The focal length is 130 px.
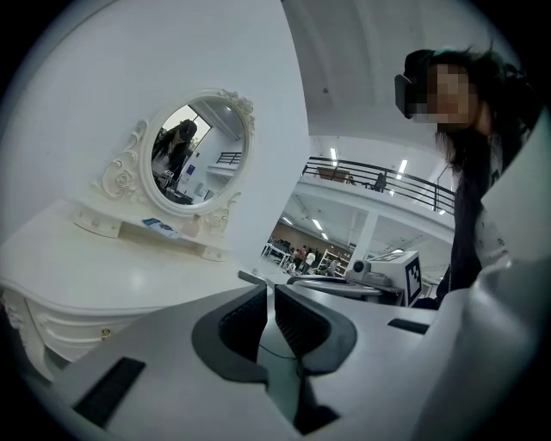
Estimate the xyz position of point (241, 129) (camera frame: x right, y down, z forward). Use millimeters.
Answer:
(-194, -527, 645)

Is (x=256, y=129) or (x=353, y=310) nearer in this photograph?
(x=353, y=310)

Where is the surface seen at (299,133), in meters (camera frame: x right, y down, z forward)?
(0.220, -0.813, 1.053)

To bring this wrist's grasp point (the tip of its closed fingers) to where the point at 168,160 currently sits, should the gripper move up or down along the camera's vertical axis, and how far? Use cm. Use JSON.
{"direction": "up", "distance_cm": 31.5}

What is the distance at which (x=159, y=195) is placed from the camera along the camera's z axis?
42.9 cm

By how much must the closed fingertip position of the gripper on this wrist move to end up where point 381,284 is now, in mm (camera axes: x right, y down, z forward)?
(122, 24, 12)

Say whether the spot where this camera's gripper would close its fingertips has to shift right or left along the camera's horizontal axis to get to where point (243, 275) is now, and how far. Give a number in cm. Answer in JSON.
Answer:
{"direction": "left", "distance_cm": 17.5}

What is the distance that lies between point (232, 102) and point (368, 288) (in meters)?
0.840

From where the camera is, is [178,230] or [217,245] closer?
[178,230]

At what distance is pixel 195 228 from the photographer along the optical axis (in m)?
0.542

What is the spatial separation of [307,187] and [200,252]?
345.1 cm

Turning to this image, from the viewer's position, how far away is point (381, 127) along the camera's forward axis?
9.907 feet

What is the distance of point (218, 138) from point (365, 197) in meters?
3.102

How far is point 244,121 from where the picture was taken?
607 mm

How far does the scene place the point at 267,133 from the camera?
0.755 meters

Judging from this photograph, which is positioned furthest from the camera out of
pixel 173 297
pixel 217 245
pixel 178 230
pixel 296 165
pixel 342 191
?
pixel 342 191

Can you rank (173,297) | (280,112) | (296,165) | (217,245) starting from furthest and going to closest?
1. (296,165)
2. (280,112)
3. (217,245)
4. (173,297)

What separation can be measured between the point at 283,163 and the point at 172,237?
3.072ft

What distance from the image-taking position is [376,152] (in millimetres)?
3707

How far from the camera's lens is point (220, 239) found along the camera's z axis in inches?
30.05

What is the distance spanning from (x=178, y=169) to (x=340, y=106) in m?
5.378

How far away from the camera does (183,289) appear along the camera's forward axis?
0.318 metres

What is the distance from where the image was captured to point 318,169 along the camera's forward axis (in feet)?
11.604

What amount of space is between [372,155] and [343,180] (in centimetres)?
236.5

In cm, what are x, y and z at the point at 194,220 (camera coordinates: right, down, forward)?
(-36.9, -0.5, 53.5)

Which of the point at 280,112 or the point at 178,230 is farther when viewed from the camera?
the point at 280,112

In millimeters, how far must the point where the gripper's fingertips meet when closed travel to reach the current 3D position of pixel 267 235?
1119
